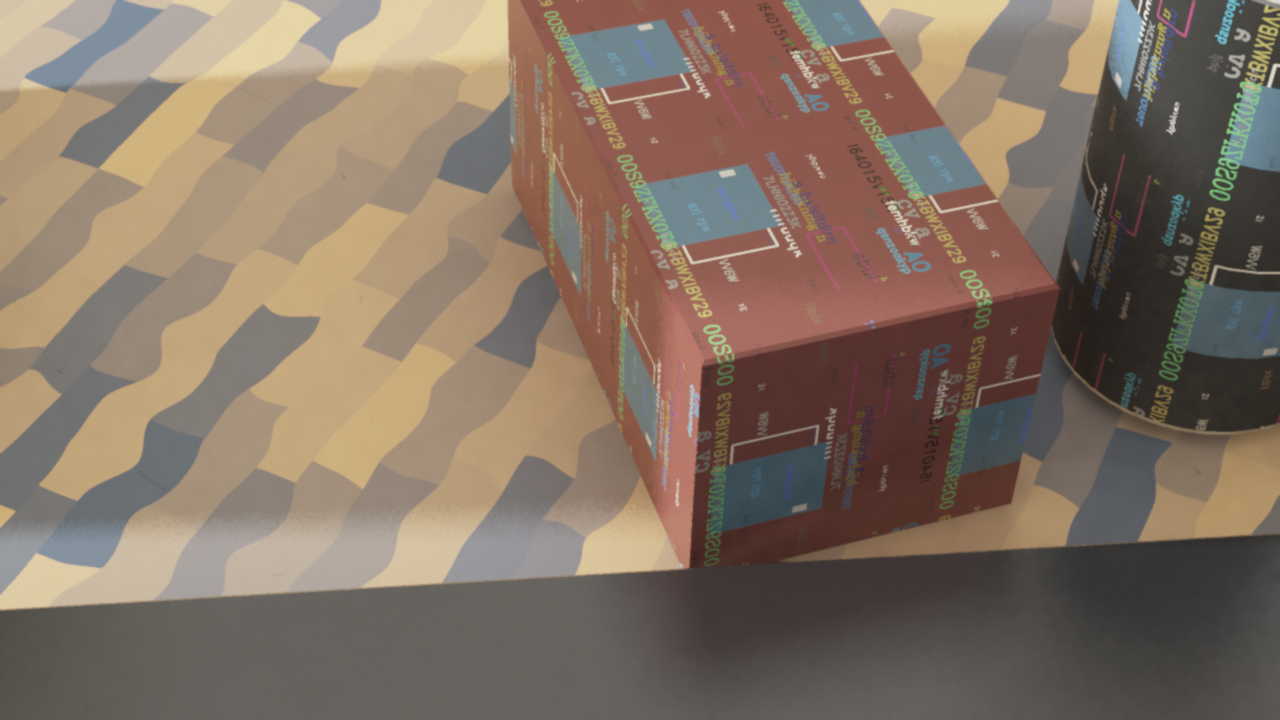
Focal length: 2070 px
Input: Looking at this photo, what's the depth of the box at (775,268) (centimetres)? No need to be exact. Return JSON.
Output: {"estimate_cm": 41}
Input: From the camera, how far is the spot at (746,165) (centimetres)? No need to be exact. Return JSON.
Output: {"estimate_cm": 43}
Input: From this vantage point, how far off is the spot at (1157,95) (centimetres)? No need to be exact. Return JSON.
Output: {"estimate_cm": 42}
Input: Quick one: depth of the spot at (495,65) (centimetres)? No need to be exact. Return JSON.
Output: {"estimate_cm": 56}
